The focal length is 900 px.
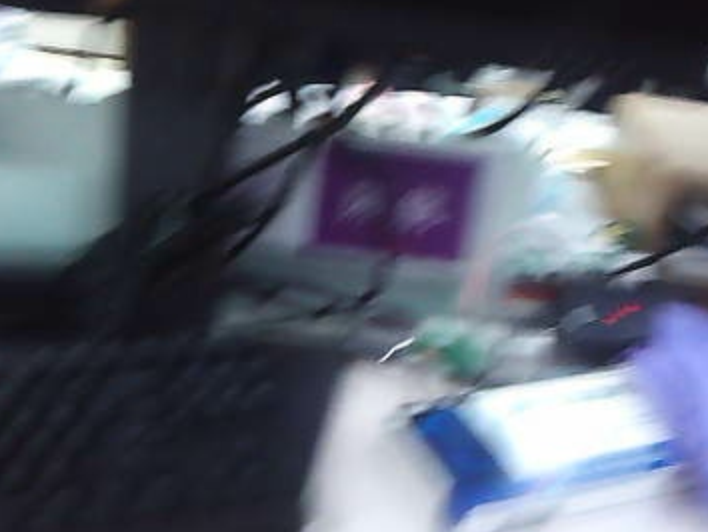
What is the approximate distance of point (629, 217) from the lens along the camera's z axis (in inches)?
28.80

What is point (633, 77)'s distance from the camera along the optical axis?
400 millimetres

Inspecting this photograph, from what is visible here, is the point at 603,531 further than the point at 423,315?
No

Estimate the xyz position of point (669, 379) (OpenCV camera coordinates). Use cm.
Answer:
(20.2, 7.3, 59.5)

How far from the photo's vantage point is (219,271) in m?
0.545

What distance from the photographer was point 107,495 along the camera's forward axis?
43.3cm

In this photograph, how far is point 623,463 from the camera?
53.7 cm

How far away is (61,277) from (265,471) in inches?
8.52

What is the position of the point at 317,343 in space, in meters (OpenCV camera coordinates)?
(-0.026, 0.055, 0.643)

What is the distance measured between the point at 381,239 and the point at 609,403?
7.15 inches

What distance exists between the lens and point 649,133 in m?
0.752

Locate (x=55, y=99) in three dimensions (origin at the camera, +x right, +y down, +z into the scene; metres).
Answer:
(-0.201, -0.112, 0.601)

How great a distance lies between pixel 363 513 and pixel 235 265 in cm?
19.3

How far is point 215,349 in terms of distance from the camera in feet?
1.736

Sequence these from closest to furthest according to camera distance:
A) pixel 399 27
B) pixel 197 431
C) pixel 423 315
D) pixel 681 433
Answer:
pixel 399 27 < pixel 197 431 < pixel 681 433 < pixel 423 315

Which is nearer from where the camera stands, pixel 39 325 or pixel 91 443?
pixel 91 443

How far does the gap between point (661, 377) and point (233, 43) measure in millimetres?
348

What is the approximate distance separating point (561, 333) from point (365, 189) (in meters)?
0.177

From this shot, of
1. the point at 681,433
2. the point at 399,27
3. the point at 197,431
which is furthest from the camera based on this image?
the point at 681,433

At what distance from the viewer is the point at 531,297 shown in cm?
67.6

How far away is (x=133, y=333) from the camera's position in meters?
0.548

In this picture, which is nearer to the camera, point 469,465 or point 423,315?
point 469,465

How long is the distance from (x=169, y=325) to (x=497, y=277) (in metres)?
0.231
